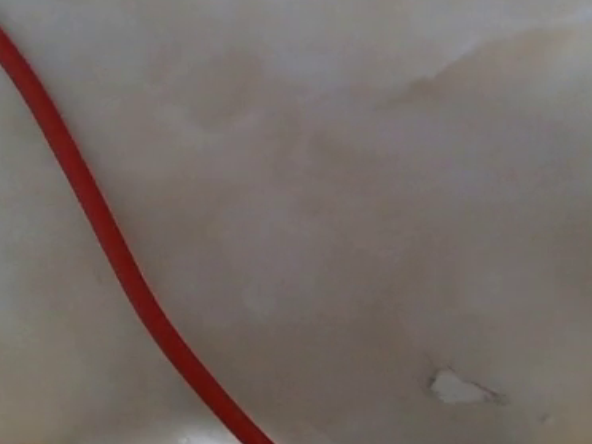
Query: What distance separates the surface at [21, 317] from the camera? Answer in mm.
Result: ~95 millimeters
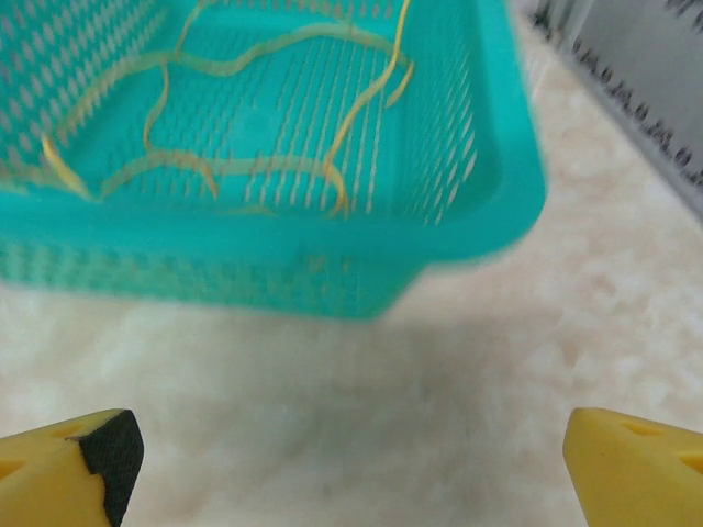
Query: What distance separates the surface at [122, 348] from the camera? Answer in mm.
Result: ~197 millimeters
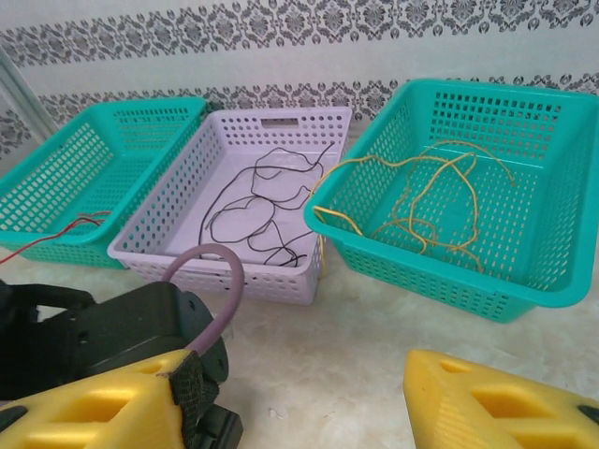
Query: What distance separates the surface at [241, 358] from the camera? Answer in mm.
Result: ~405 millimeters
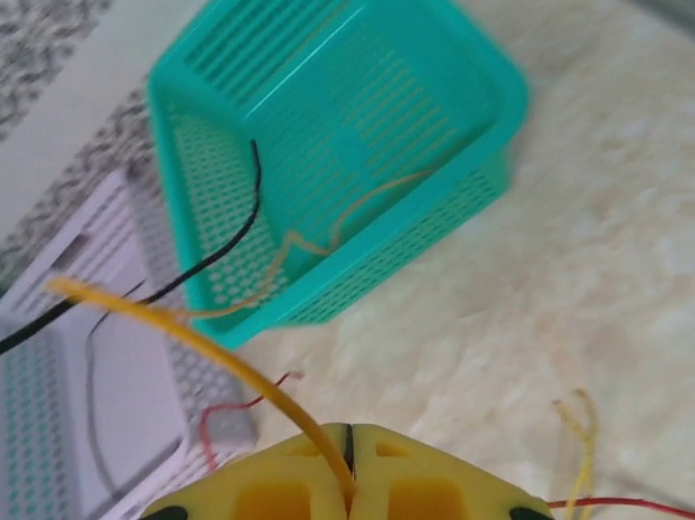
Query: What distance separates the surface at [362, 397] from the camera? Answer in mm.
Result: ~383 millimeters
